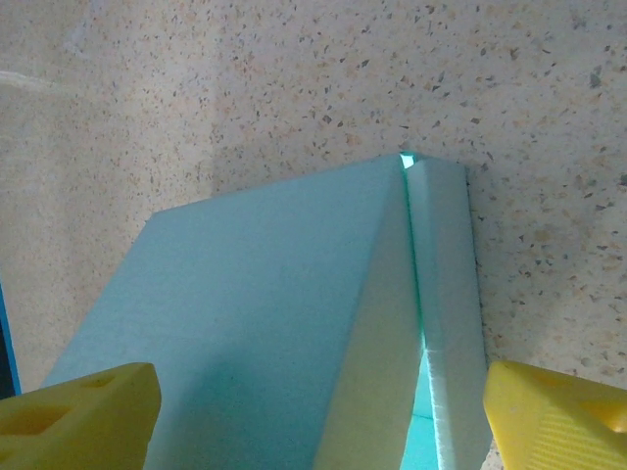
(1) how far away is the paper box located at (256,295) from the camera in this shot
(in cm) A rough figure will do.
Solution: 11 cm
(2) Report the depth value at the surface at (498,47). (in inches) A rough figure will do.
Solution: 5 in
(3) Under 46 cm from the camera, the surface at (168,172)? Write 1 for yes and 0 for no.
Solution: 1
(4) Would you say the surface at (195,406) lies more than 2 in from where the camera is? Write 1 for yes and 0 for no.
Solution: 1
